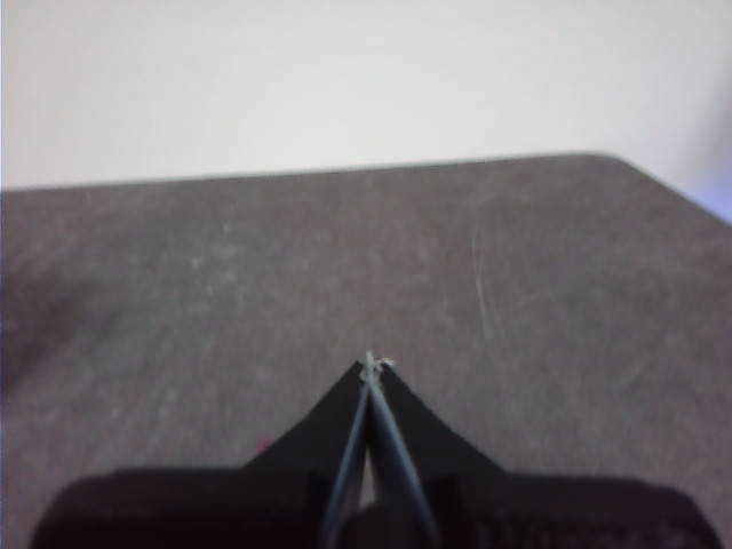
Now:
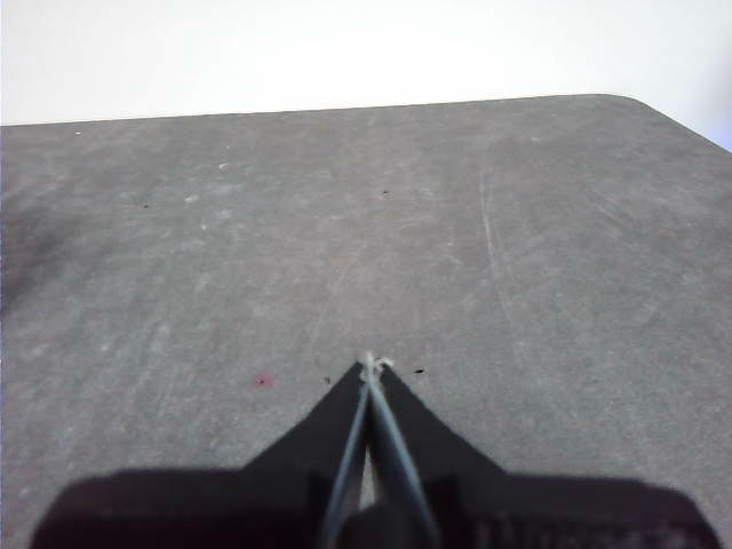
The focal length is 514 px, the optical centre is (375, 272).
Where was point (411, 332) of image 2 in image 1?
hidden
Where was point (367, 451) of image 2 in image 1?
on the gripper
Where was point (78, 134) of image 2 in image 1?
[89, 197]
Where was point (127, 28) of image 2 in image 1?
[138, 99]
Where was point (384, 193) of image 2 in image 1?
[382, 255]
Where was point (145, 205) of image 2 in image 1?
[153, 268]
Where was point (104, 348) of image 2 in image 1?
[114, 413]
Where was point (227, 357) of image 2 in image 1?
[231, 422]
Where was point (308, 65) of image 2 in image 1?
[308, 131]
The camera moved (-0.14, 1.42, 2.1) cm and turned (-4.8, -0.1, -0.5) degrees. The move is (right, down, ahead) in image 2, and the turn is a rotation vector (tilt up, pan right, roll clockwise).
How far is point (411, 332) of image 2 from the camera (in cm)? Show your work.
Same point in image 1: hidden, so can't triangulate
Depth: about 32.0 cm
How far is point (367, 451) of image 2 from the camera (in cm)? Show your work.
Same point in image 1: it moves with the camera, so can't triangulate
Depth: about 12.2 cm
